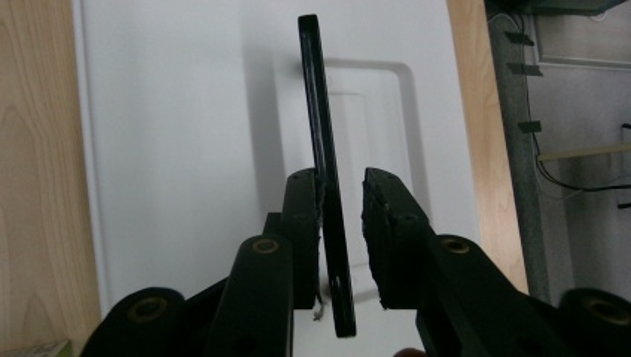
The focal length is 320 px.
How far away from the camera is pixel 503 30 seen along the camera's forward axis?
1305mm

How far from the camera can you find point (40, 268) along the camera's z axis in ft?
0.714

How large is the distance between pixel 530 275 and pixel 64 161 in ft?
4.941

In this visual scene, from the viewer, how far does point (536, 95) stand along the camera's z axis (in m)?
1.353

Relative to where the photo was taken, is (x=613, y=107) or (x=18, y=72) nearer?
(x=18, y=72)

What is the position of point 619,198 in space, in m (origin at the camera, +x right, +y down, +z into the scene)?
(1.438, 0.097, 1.516)

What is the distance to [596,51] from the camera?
1532mm

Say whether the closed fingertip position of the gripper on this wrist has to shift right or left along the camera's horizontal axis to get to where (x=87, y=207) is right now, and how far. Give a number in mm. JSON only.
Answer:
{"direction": "left", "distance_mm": 172}

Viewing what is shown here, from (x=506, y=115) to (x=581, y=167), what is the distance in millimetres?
494

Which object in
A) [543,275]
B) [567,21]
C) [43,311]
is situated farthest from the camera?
[567,21]

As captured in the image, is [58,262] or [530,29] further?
[530,29]

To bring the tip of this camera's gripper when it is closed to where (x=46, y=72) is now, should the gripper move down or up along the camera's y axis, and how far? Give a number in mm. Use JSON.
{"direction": "up", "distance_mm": 82}

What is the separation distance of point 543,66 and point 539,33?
0.144 meters

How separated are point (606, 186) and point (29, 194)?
78.52 inches

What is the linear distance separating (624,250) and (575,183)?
0.448 m

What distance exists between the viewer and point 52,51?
229 mm

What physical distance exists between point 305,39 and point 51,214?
223 mm

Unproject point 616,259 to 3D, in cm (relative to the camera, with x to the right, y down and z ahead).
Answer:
(138.6, 37.4, 147.7)

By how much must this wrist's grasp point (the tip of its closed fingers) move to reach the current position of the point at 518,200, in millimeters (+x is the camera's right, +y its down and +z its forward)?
(793, 80, 1153)

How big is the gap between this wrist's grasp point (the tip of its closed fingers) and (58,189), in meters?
0.219

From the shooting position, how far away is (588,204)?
142.7cm

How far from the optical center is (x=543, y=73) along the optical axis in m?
1.382

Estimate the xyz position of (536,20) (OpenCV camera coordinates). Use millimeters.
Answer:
(958, -684, 1387)

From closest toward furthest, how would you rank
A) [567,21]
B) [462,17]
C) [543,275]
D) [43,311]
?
[43,311], [462,17], [543,275], [567,21]

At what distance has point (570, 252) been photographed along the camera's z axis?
1.359 m

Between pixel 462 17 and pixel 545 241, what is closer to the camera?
pixel 462 17

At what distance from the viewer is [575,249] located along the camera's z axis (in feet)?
4.501
